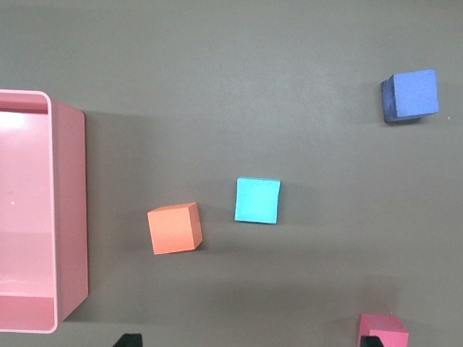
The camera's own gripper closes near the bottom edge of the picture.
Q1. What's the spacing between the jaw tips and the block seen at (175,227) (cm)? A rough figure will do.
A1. ~38 cm.

